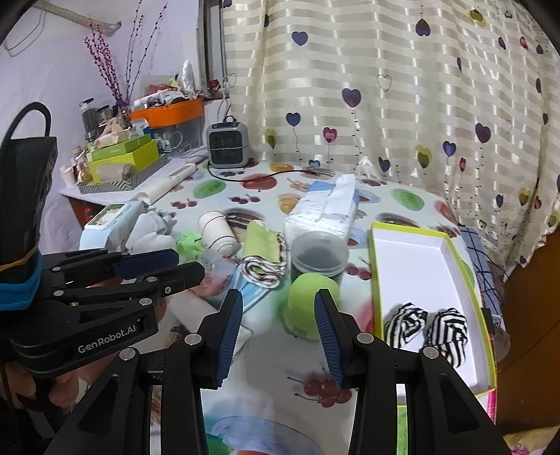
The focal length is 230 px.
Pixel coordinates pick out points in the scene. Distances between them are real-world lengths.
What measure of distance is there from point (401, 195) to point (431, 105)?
316mm

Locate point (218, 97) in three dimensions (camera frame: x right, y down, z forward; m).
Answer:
(-0.242, -0.521, 0.768)

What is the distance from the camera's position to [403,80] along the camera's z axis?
47.5 centimetres

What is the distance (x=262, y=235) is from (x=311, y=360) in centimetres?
16.5

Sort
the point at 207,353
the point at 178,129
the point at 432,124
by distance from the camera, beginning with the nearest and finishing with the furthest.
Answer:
1. the point at 207,353
2. the point at 432,124
3. the point at 178,129

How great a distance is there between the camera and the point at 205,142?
0.894 meters

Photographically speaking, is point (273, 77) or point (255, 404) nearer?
point (255, 404)

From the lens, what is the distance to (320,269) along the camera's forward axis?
23.5 cm

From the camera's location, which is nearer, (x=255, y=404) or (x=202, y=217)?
(x=255, y=404)

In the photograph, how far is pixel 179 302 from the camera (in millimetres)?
252

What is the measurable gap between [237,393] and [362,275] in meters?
0.225

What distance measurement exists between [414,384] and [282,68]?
747 millimetres

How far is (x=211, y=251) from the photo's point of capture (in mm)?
258

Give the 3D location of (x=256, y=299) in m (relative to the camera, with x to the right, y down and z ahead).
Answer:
(-0.027, 0.084, 0.253)

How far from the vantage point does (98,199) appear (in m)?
0.559

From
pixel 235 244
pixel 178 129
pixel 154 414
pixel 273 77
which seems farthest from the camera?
pixel 178 129

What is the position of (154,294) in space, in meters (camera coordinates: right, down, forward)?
(-0.073, 0.038, 0.113)

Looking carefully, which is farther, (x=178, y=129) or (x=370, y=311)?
(x=178, y=129)

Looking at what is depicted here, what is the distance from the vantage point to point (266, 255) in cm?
25.1

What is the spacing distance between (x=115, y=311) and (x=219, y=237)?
0.736 feet

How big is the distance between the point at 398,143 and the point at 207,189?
0.575 meters

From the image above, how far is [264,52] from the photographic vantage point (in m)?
0.550

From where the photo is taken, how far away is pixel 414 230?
337 mm
